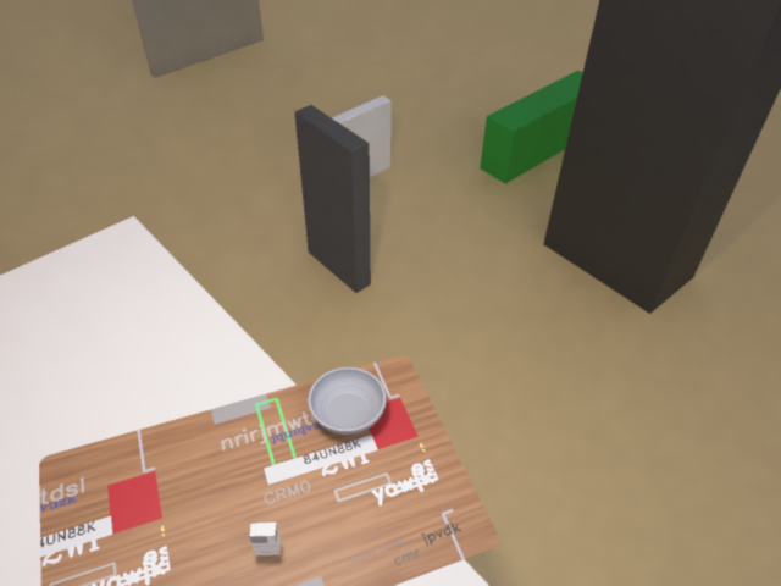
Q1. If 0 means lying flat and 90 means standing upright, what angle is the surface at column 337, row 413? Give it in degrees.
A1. 0

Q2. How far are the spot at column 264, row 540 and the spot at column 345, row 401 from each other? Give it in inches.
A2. 9.7

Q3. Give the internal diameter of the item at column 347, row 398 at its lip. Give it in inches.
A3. 4.0

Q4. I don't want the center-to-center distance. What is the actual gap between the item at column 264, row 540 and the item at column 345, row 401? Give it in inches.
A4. 6.1

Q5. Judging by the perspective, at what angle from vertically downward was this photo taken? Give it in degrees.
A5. 44

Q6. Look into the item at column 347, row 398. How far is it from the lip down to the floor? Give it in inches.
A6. 1.1

